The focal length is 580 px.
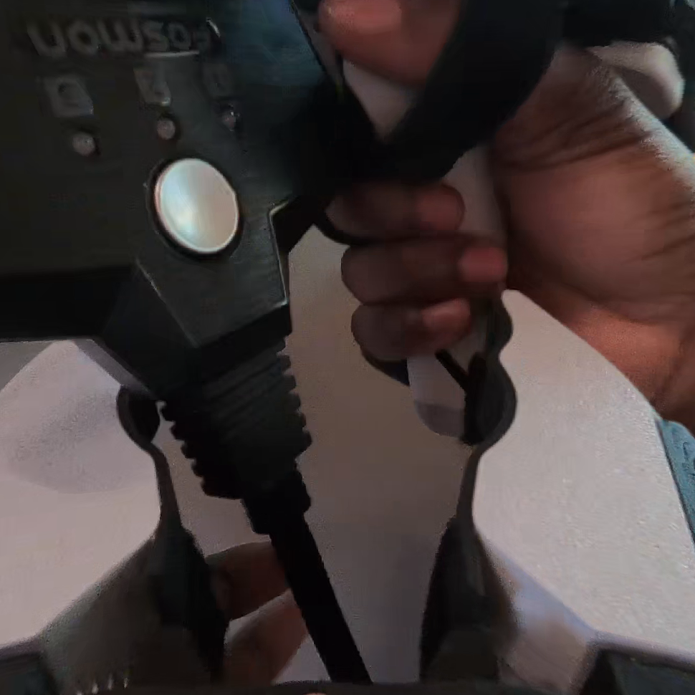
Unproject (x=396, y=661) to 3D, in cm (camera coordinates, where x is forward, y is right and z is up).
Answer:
(19.2, 1.5, -10.3)

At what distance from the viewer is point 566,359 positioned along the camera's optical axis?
0.337ft

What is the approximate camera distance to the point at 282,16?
10.4 centimetres

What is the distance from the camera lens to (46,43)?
0.069 metres

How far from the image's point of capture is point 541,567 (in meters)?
0.069

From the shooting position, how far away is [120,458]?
80 mm

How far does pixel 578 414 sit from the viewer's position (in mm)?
91

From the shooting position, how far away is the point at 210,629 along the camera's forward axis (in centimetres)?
13.6

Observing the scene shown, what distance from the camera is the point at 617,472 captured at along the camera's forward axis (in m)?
0.081

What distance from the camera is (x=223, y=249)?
0.085 metres

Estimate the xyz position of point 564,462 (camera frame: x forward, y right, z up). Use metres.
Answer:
(0.082, 0.030, -0.016)

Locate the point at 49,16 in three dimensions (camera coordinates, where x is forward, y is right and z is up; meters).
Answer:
(0.070, -0.038, 0.042)
